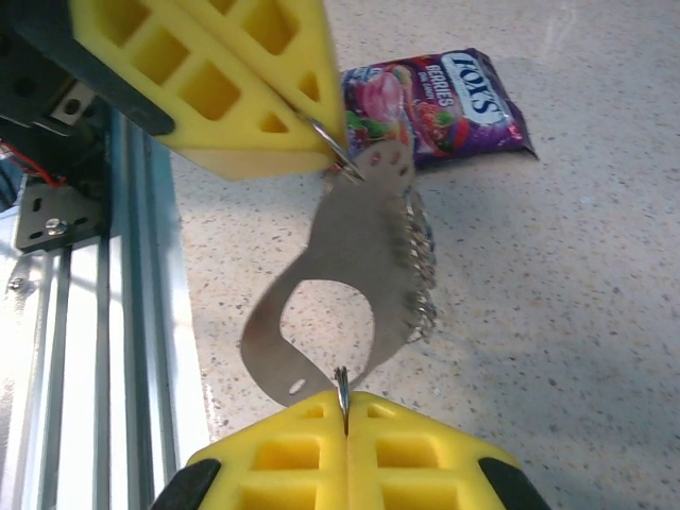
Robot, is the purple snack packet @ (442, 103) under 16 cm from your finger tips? no
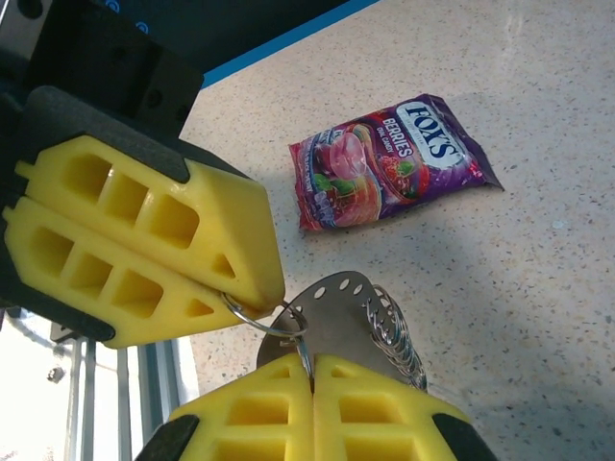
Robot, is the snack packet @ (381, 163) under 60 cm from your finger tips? yes
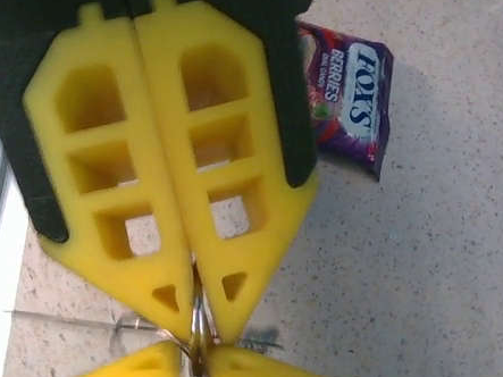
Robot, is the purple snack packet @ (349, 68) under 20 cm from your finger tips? no
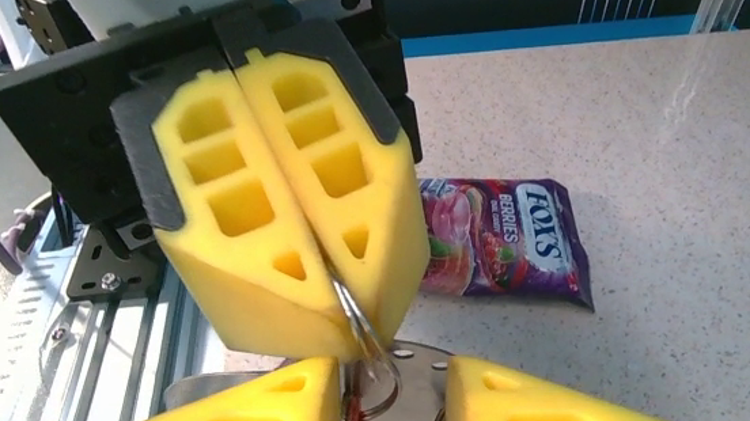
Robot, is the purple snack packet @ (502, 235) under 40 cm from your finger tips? yes
